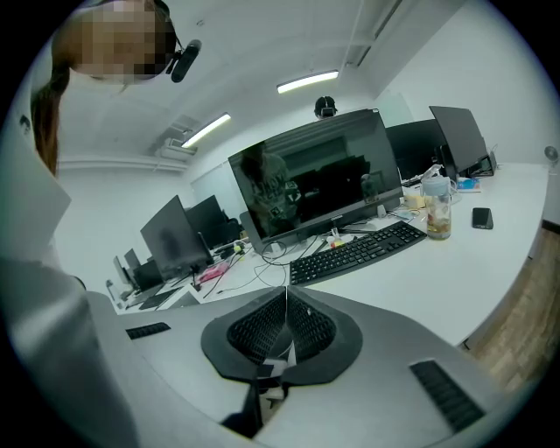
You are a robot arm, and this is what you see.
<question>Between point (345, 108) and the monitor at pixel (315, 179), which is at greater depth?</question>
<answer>Point (345, 108).</answer>
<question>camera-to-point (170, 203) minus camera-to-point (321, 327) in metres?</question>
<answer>0.48 meters.</answer>
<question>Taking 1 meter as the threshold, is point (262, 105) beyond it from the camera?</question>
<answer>Yes.</answer>
